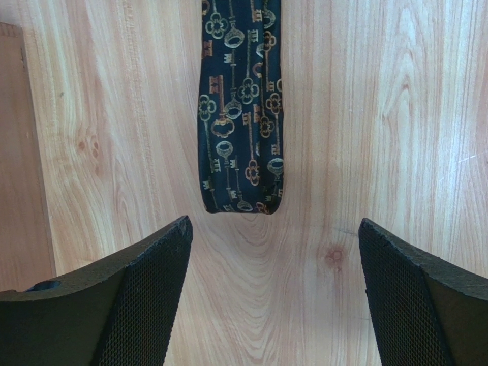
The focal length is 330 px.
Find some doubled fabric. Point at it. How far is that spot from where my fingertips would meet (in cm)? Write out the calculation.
Where the fingertips would meet: at (274, 228), depth ≈ 14.9 cm
Doubled fabric: at (239, 102), depth ≈ 16.0 cm
Ahead = object depth − fingertip depth = 16.0 − 14.9 = 1.1 cm
Right of the fingertips ≈ -1.7 cm
Down from the fingertips ≈ -6.0 cm
Straight-line distance = √(ahead² + right² + down²) = √(1.1² + (-1.7)² + (-6.0)²) = 6.3 cm
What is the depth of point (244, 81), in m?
0.158
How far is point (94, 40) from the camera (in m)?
0.195
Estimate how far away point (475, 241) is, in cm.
17.5
